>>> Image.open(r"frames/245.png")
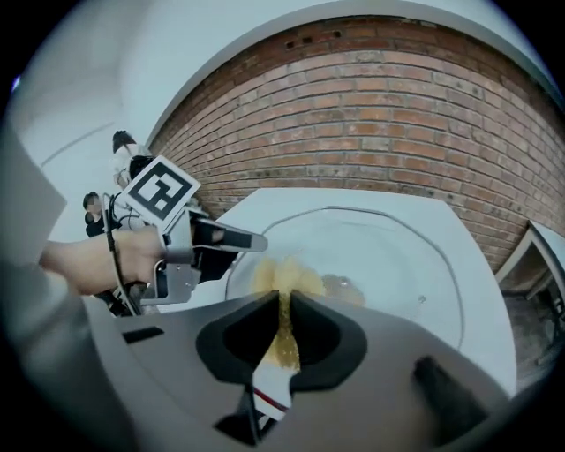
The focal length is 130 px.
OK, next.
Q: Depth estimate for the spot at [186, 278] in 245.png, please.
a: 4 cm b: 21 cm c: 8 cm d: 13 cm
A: d
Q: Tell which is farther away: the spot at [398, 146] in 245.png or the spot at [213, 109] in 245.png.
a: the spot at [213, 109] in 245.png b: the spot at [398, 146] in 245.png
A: a
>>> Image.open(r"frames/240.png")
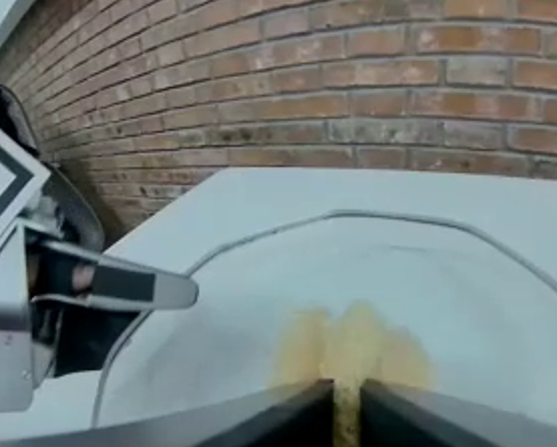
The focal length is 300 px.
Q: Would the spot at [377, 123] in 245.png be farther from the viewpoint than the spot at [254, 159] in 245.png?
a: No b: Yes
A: a
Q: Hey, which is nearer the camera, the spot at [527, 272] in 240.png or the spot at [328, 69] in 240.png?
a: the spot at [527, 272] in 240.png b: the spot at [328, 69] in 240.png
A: a
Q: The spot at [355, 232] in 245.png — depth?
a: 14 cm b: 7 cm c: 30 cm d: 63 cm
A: c
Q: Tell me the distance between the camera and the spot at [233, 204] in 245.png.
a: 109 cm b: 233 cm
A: a
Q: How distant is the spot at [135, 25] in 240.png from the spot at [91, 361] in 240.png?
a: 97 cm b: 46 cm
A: a
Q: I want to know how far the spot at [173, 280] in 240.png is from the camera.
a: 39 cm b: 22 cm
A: b
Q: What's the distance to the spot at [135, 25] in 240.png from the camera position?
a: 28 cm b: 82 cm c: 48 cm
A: b
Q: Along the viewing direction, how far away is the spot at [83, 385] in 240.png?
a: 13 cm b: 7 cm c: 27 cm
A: c
